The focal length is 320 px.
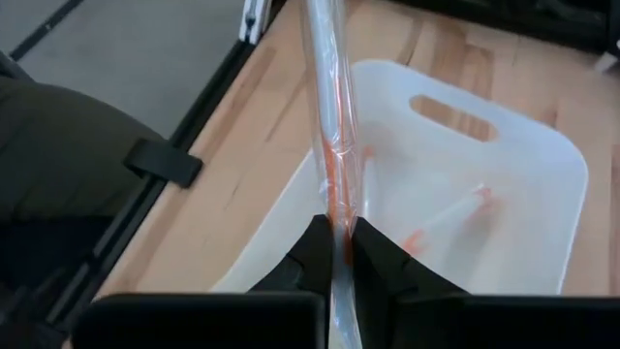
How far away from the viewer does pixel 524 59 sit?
0.294 m

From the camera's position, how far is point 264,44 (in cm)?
30.6

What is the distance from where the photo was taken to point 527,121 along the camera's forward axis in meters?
0.261

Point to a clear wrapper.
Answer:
[327,115]

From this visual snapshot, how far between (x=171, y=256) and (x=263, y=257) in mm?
66

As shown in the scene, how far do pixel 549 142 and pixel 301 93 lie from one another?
209mm

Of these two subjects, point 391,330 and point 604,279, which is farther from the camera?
point 604,279

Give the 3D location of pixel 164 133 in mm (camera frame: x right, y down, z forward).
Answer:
(-129, -38, 279)

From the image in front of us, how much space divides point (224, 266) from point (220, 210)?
0.135 feet

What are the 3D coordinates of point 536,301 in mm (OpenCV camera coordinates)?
(26, 14, 35)

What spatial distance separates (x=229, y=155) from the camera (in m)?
0.256

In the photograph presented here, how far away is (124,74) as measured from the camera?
1.217 meters

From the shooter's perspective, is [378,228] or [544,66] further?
[544,66]

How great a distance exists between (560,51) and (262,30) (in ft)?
0.939

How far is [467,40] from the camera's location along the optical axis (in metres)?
0.305

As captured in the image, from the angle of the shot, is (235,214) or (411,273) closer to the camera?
(411,273)

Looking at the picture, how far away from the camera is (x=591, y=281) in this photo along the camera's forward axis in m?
0.212

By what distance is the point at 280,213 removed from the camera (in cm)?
23.0
